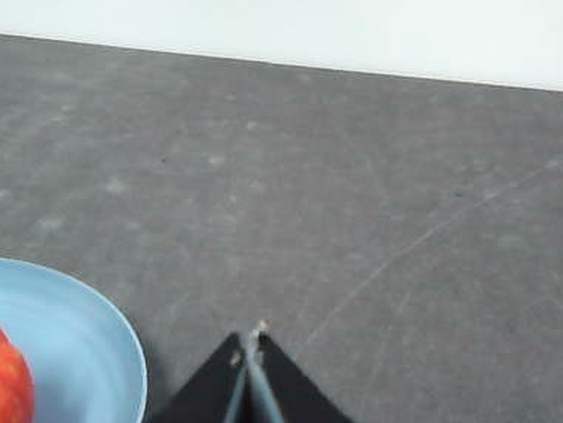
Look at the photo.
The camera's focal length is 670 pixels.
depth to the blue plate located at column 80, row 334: 31.7 centimeters.
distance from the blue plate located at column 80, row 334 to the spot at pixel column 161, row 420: 24.2 centimeters.
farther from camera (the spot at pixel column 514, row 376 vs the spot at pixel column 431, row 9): The spot at pixel column 431, row 9.
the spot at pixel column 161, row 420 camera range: 9.1 centimeters.
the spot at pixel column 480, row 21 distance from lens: 72.7 centimeters.
